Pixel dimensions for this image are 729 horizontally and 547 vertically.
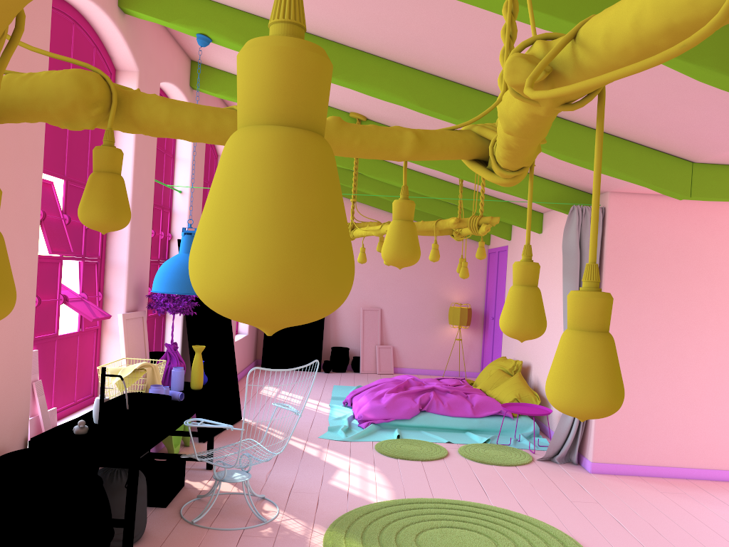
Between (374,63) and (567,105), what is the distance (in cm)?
424

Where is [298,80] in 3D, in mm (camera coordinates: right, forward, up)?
(-38, 366, 116)

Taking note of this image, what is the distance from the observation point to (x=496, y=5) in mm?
2874

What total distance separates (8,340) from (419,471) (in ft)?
13.2

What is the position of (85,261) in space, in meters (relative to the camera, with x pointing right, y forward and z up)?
(-2.23, 5.04, 0.15)

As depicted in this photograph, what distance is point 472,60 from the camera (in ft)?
14.1

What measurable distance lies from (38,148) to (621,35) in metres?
3.84

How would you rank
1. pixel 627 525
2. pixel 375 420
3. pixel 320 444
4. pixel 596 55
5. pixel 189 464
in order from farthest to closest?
1. pixel 375 420
2. pixel 320 444
3. pixel 189 464
4. pixel 627 525
5. pixel 596 55

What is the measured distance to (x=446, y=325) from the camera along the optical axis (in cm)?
1258

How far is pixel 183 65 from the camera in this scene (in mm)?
6561

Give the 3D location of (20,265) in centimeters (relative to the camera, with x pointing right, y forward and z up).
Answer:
(-199, 365, 9)

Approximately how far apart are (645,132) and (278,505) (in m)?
4.04

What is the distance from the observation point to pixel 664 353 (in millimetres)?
6566

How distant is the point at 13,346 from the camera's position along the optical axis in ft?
11.9

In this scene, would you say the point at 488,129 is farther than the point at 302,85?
Yes

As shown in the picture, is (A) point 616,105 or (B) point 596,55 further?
(A) point 616,105

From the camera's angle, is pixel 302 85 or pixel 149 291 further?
pixel 149 291

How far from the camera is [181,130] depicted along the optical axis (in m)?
1.35

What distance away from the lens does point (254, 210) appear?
13.7 inches

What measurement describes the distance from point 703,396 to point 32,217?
6.38m

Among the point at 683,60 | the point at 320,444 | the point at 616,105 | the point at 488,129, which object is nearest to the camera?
the point at 488,129

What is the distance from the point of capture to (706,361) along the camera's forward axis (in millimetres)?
6567

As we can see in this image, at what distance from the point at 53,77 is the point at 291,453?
5831mm
